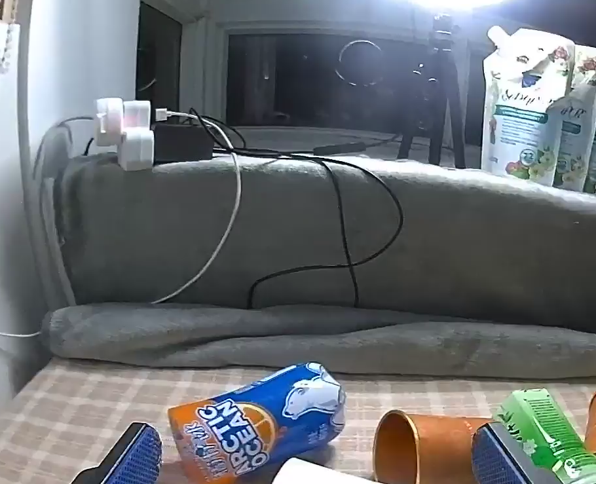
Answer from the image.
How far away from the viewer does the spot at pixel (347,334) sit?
38.3cm
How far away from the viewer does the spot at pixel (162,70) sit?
97.8cm
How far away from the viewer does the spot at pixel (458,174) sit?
38.8cm
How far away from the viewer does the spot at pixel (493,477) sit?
8.1cm
